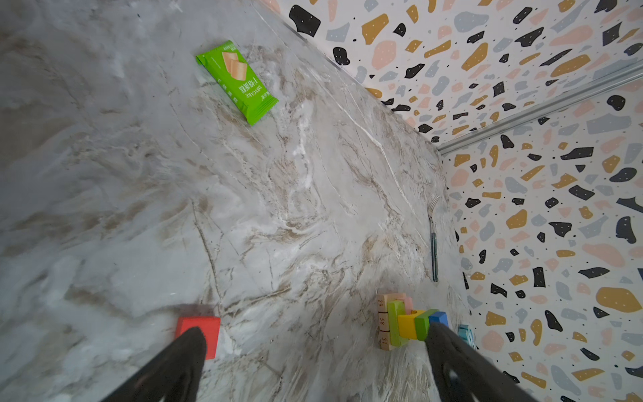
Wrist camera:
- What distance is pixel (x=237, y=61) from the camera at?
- Estimated at 26.3 centimetres.
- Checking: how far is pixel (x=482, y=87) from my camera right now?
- Close to 57.8 centimetres.
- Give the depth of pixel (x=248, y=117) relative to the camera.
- That's 26.5 centimetres.
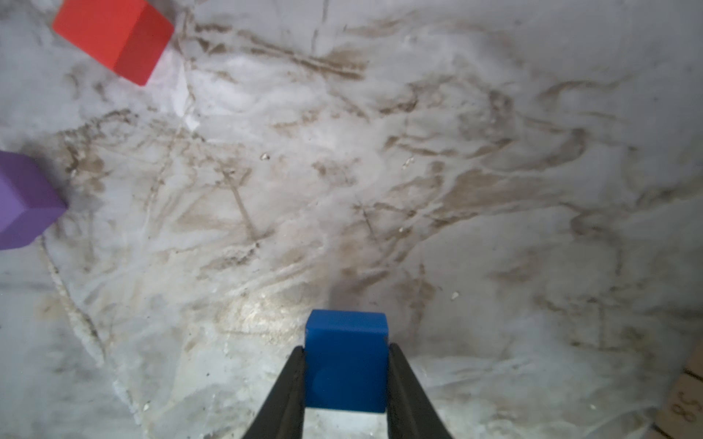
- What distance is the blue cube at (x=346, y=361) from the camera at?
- Estimated at 8.6 centimetres.
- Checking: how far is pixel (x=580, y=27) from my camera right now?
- Close to 10.3 centimetres.
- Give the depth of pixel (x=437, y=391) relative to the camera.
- That's 11.2 centimetres.
